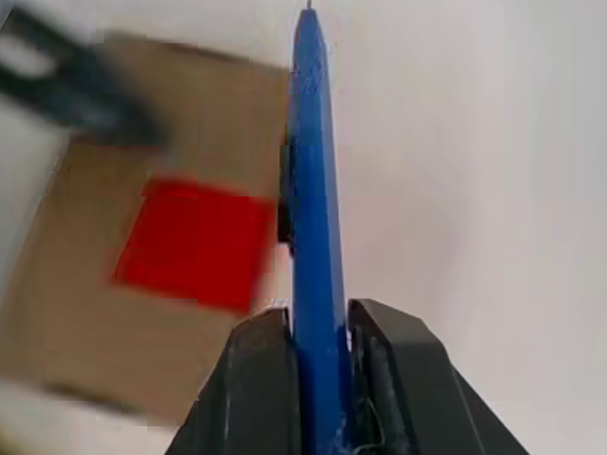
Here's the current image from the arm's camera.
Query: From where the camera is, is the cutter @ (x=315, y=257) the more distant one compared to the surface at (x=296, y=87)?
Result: Nope.
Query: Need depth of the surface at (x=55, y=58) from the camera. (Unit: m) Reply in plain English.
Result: Somewhere near 0.205 m.
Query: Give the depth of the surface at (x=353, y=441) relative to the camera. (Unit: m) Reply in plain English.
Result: Close to 0.068 m.
